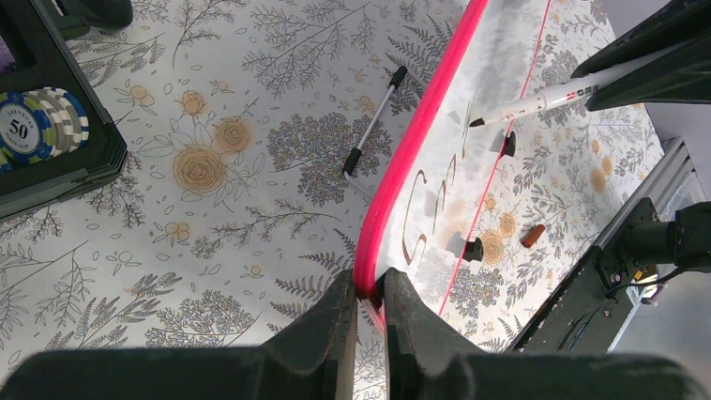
- Sideways, where's the marker located at [559, 94] compared to the fingertips? Measure in millimeters.
- Right by 85 mm
- What's the approach-axis offset to the marker located at [559, 94] from the fingertips? Measure in millimeters.
- 86 mm
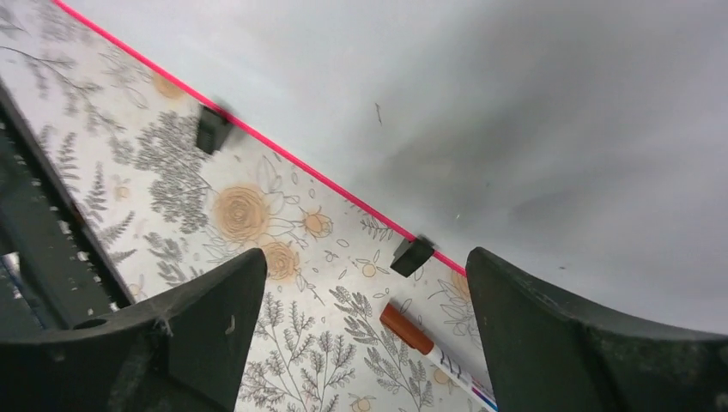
- Sideways, where's the marker compared to the fingertips? Measure in millimeters.
- Right by 18 mm
- What's the approach-axis offset to the marker from the fingertips? Measure in millimeters.
- 21 mm
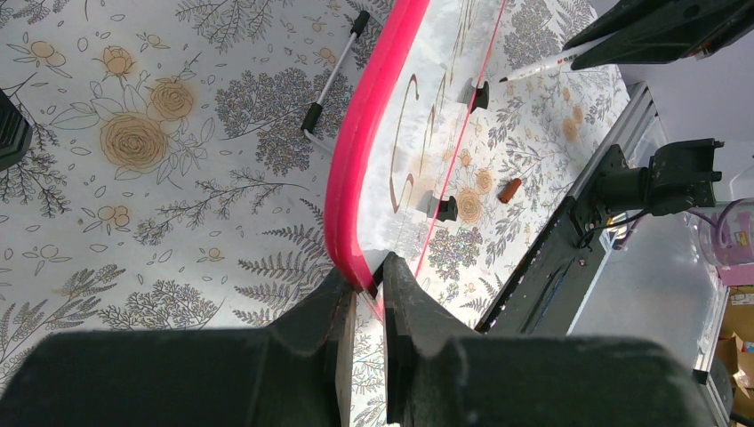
- Sideways, where's the marker located at [561, 60] compared to the fingertips? Measure in millimeters.
- Right by 145 mm
- What's the approach-axis offset to the marker located at [561, 60] from the fingertips? Measure in millimeters.
- 205 mm
